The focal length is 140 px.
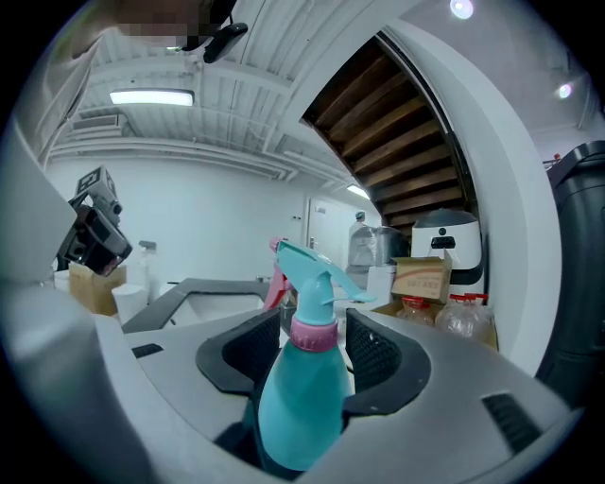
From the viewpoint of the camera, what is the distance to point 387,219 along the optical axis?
2214 millimetres

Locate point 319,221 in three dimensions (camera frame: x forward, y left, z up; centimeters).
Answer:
(312.6, -23.1, 41.2)

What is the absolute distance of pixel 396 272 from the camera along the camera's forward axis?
0.83m

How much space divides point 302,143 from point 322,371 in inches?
102.00

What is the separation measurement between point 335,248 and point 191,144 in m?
3.36

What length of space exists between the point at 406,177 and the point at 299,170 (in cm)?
182.7

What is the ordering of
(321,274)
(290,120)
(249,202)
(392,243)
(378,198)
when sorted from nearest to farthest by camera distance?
(321,274) → (392,243) → (290,120) → (378,198) → (249,202)

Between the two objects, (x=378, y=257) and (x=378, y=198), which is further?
(x=378, y=198)

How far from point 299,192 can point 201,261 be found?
89.32 inches

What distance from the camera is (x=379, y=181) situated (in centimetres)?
172.7

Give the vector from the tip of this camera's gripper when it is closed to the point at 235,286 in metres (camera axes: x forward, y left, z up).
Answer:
(0.578, 0.375, -0.192)

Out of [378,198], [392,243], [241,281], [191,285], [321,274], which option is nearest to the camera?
[321,274]

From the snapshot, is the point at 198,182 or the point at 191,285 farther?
the point at 198,182

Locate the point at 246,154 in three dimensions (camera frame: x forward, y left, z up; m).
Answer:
(1.986, 0.999, 1.376)

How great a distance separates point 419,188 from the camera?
4.851 feet

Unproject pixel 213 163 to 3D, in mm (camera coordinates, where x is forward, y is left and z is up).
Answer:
(2059, 1674, 1358)

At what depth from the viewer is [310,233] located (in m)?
3.00

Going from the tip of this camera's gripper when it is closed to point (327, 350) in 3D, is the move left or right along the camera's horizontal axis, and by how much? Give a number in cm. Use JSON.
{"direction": "right", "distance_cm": 1.9}

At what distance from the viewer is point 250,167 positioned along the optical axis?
2.34 m

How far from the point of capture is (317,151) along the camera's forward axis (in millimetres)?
2247

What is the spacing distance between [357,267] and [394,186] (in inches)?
49.74

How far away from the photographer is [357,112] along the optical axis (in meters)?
1.20

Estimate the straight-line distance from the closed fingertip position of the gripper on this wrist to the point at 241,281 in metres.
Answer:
0.87

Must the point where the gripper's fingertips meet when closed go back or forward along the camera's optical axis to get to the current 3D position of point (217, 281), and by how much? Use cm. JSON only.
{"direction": "forward", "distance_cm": 64.0}

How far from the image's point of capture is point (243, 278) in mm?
2292

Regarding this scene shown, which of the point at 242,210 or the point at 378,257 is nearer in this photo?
the point at 378,257

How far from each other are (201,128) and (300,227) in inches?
99.33
